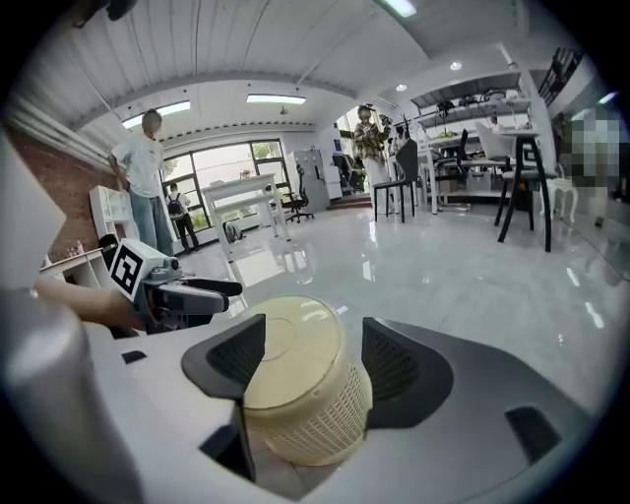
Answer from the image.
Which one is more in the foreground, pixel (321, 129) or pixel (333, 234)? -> pixel (333, 234)
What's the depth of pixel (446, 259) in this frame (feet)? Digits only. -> 2.0
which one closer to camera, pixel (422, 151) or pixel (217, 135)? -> pixel (422, 151)
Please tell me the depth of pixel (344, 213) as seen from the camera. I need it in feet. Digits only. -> 10.0
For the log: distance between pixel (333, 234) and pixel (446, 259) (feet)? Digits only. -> 3.6
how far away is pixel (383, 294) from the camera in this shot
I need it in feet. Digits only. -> 1.8
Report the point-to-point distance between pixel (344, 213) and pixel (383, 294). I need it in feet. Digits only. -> 8.8
